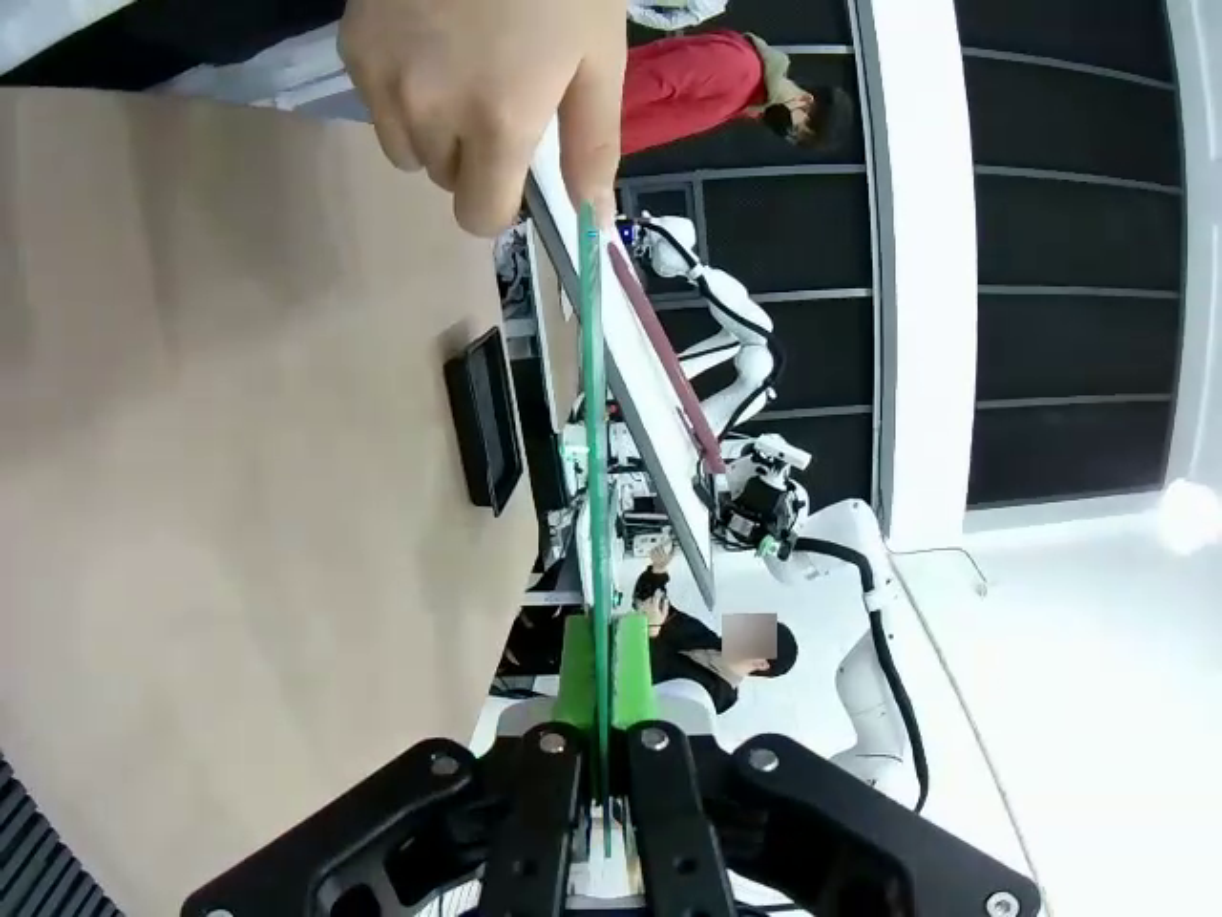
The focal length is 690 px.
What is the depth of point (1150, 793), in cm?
239.1
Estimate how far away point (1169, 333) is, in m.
4.119
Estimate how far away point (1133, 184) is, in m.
3.731
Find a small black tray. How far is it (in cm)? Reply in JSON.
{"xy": [478, 373], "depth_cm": 75.4}
